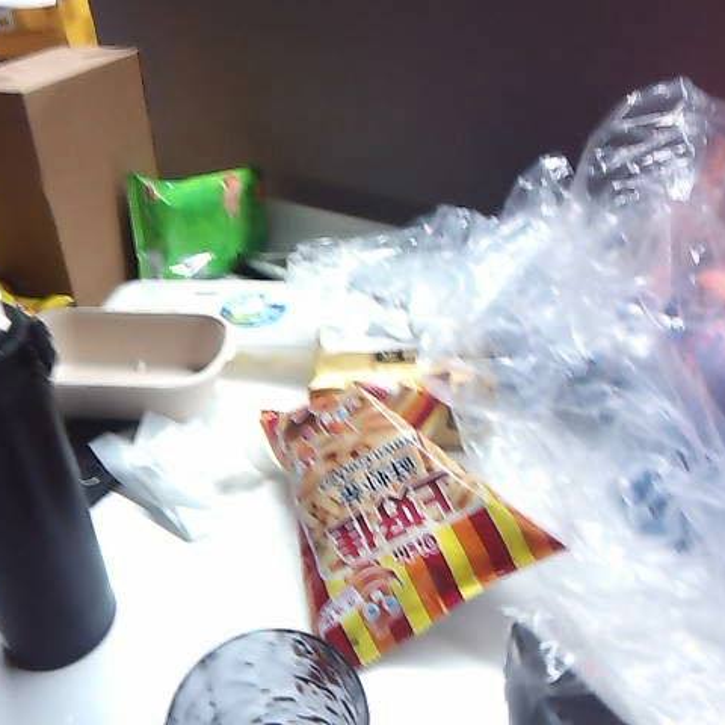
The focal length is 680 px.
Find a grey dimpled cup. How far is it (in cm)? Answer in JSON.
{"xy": [268, 675], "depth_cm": 29.9}
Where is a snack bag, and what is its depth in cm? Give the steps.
Position in the image: (405, 535)
Endpoints: (322, 394), (451, 609)
Span in the image = √((451 - 322)² + (609 - 394)²) = 251 px
Actual span ≈ 15.3 cm
Depth = focal length · actual span / span in the image = 680 · 15.3 / 251 = 41.5 cm
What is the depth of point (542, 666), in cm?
8.6
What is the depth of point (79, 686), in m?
0.372
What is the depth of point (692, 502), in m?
0.314
